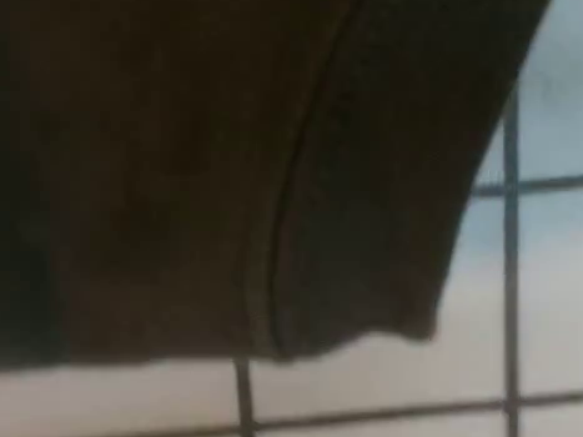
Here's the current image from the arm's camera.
Question: Camera-to-pixel (76, 289) range?
Answer: approximately 6.9 inches

Question: Check: pixel (569, 95) nearer than 4 inches to camera? (yes/no)
Answer: no

Question: Camera distance of pixel (481, 180)?
Answer: approximately 7.4 inches

Question: Estimate how far from the lens pixel (556, 306) is.
Answer: approximately 7.7 inches

Question: What's the range from the camera to pixel (571, 286)?
Answer: approximately 7.6 inches

Question: Need depth of pixel (161, 261) from the camera.
Answer: approximately 7.1 inches

Question: So how far is pixel (78, 342) from pixel (571, 286)?
Answer: approximately 3.3 inches

